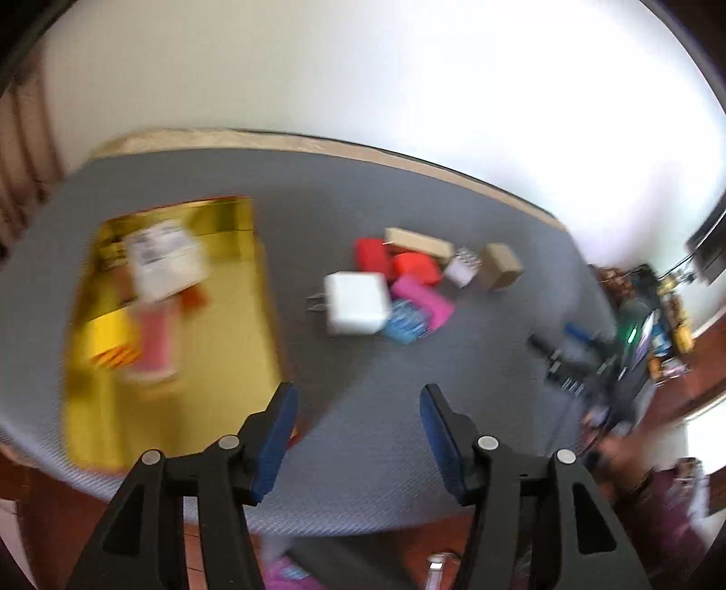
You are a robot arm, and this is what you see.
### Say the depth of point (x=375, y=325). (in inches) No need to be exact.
10 in

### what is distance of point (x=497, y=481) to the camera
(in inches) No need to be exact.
2 in

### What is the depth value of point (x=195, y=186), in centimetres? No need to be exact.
33 cm

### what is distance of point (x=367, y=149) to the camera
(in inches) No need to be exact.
20 in

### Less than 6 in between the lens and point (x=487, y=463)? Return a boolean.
true

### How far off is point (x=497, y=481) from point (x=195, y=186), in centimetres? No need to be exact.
46 cm

